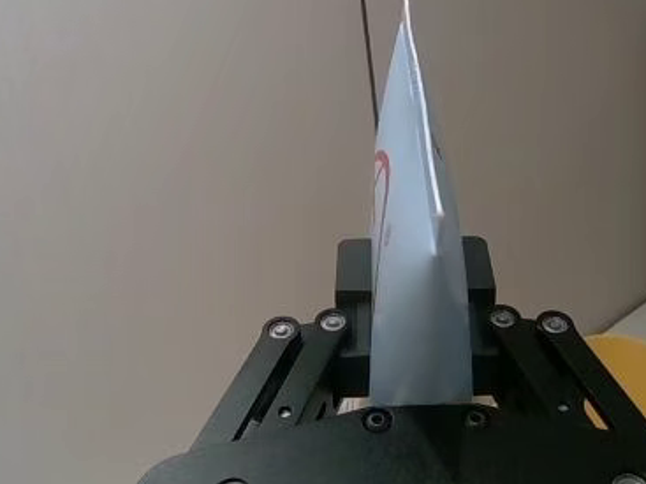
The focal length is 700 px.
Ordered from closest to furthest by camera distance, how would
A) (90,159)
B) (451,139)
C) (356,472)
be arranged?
1. (356,472)
2. (90,159)
3. (451,139)

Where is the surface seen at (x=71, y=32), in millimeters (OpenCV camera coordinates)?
(-135, -113, 375)

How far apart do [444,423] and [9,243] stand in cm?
32.2

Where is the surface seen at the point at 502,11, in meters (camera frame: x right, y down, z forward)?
(0.156, -0.200, 0.575)

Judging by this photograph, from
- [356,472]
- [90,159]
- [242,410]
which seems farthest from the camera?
[90,159]

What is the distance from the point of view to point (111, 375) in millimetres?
439

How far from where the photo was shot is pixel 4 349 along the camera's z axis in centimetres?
39.5

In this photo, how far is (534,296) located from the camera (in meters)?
0.698

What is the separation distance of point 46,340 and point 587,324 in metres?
0.583

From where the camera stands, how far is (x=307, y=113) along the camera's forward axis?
0.480 metres

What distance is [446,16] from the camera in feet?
1.764

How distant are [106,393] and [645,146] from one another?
634mm

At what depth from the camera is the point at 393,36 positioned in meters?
0.510

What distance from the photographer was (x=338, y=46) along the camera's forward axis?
482 millimetres

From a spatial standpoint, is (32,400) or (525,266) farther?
(525,266)

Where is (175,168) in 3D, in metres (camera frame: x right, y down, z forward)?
(-0.090, -0.046, 0.431)

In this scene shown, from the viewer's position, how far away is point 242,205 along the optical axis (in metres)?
0.466

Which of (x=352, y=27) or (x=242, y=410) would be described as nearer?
(x=242, y=410)

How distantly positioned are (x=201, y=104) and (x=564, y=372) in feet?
1.096

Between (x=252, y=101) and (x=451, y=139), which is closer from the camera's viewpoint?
(x=252, y=101)

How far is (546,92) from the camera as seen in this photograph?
636 mm

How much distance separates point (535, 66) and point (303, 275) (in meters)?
0.301

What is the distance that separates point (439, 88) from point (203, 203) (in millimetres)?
223
